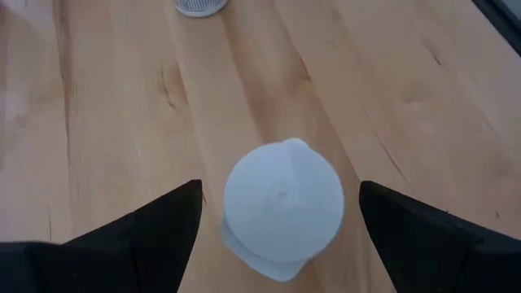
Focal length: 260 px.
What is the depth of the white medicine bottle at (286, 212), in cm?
8.1
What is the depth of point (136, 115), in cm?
19.5
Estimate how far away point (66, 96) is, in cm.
20.5
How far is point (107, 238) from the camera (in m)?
0.060
